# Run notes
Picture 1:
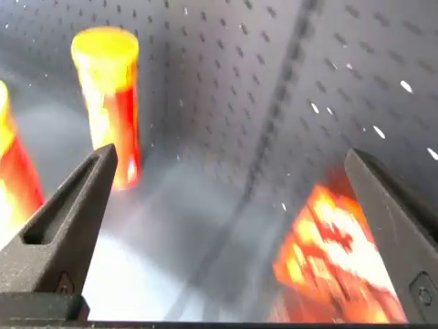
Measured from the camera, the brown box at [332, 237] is 30.9 cm away.
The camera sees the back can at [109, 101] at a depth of 36.3 cm.
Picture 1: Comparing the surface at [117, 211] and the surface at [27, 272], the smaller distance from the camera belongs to the surface at [27, 272].
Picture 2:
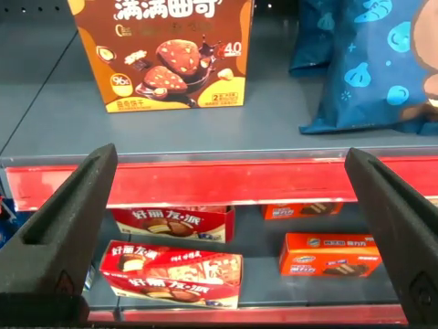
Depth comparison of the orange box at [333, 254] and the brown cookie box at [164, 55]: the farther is the orange box.
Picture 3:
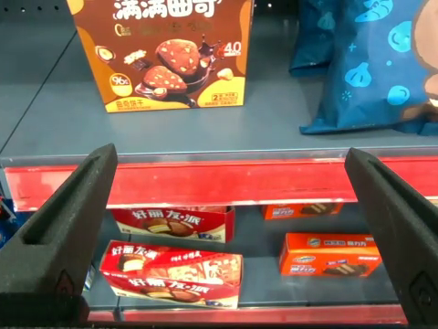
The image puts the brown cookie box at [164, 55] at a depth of 24.8 cm.
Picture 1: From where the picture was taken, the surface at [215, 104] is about 41.4 cm away.
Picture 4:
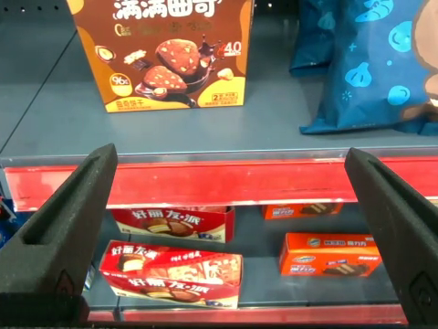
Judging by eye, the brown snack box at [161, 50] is 24.5 cm from the camera.
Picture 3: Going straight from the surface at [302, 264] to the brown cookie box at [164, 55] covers 45.5 cm.
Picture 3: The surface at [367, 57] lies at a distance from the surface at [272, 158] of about 10.4 cm.
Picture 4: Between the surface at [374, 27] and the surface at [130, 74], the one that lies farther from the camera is the surface at [130, 74].
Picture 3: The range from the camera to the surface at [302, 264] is 55.2 cm.
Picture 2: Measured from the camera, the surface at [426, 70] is 21.6 cm away.
